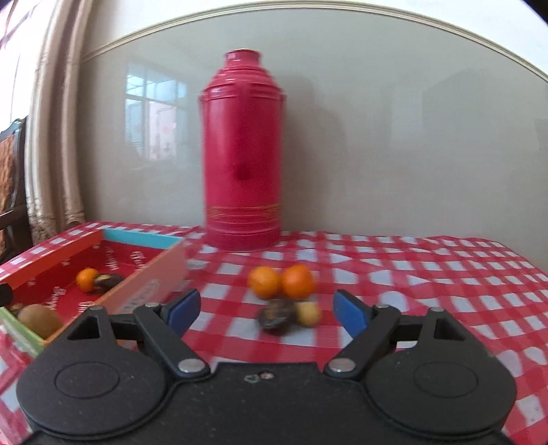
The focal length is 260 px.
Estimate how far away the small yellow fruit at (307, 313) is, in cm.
22.9
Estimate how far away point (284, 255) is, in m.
0.38
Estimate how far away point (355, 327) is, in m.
0.10
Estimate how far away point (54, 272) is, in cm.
23.9
